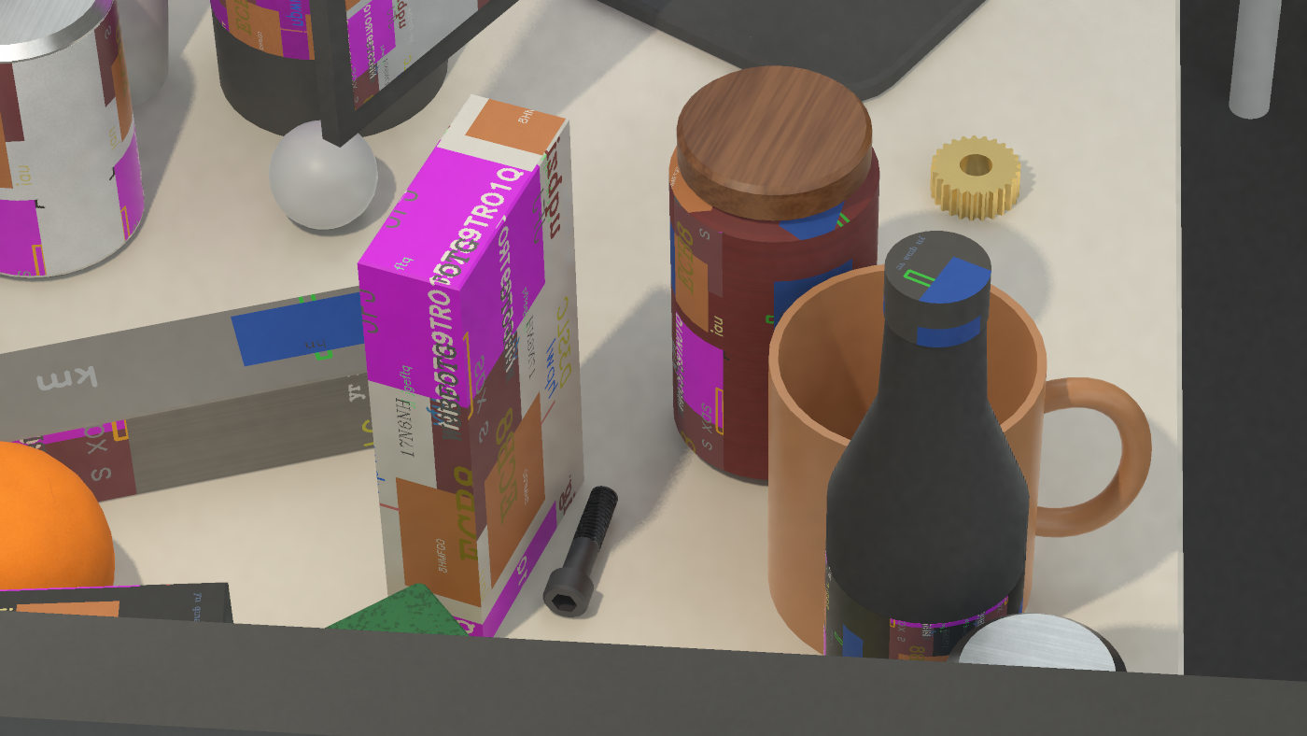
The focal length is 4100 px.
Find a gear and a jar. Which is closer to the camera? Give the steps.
Gear: at (975, 177), depth ≈ 150.4 cm
Jar: at (758, 239), depth ≈ 132.8 cm
Compare the depths: 132.8 < 150.4
Closer to the camera: jar
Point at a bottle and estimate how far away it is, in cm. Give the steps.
Location: (926, 473)
Opposite edges: (849, 441), (1010, 450)
Size in the image = √((1010 - 849)² + (450 - 441)²) = 161 px
Actual size ≈ 4.7 cm
Depth = focal length × actual size / size in the image = 4100 × 4.7 / 161 = 119.7 cm
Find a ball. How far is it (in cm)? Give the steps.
Location: (322, 177)
Opposite edges: (271, 159), (373, 194)
Size in the image = √((373 - 271)² + (194 - 159)²) = 108 px
Actual size ≈ 3.9 cm
Depth = focal length × actual size / size in the image = 4100 × 3.9 / 108 = 148.1 cm
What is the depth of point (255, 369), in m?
1.402
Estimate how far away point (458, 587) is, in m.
1.340
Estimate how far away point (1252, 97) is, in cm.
283.7
